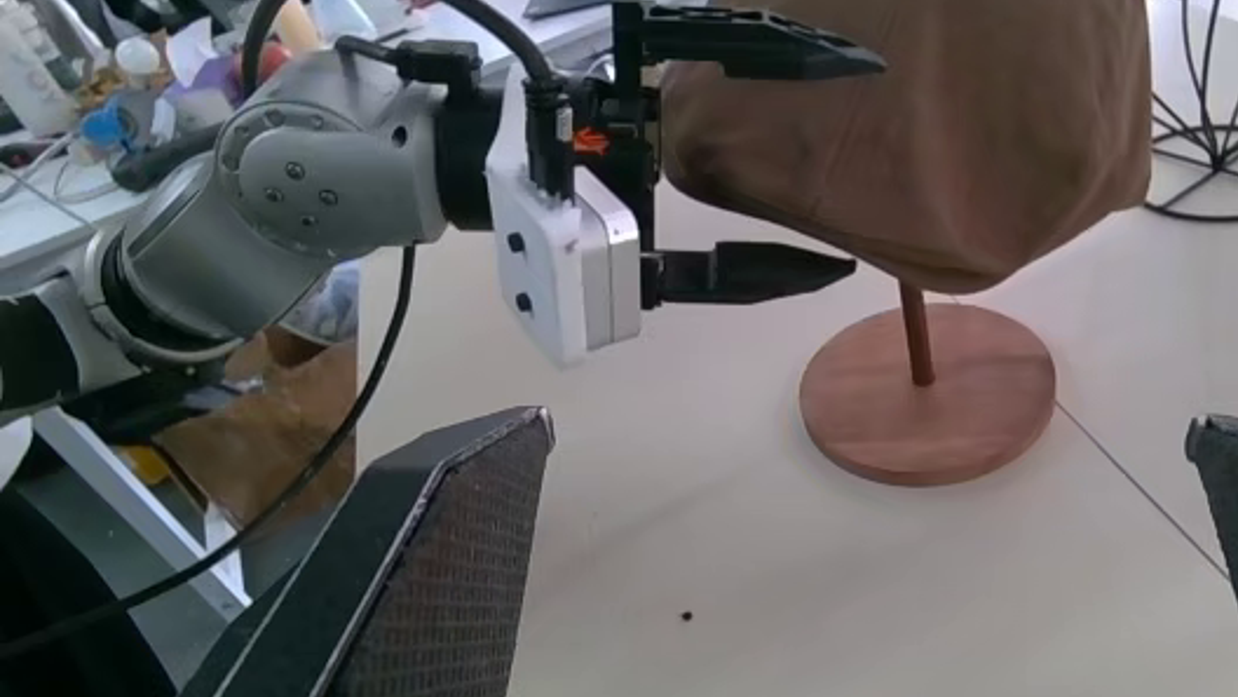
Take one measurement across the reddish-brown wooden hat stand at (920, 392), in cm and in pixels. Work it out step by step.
Real span ≈ 14.4 cm
Edge pixels: (811, 359), (1042, 429)
Apparent span = √((1042 − 811)² + (429 − 359)²) = 241 px
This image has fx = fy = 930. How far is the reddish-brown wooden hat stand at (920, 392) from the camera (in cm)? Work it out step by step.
Depth = focal length × real span / apparent span = 930 × 14.4 / 241 = 55.6 cm
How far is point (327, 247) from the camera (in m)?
0.328
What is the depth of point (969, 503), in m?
0.466
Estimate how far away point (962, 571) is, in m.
0.437
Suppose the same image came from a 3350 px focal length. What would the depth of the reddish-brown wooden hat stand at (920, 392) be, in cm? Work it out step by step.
Depth = focal length × real span / apparent span = 3350 × 14.4 / 241 = 200.2 cm
